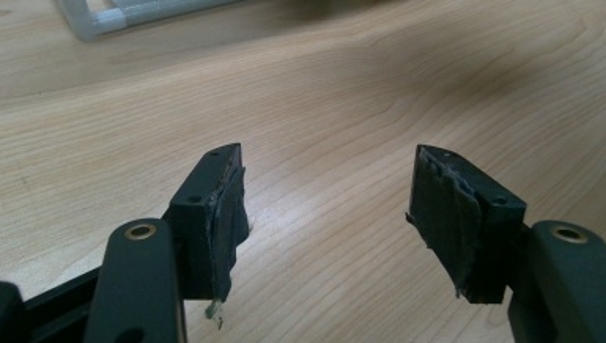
Find the depth of point (296, 81). Give it in centimeters.
About 21.6 centimetres.
Length of the straight line joining point (348, 282) and point (299, 219) in centimeters?
Roughly 3.8 centimetres in a straight line.
Point (507, 84) closer than 40 centimetres to the lens?
yes
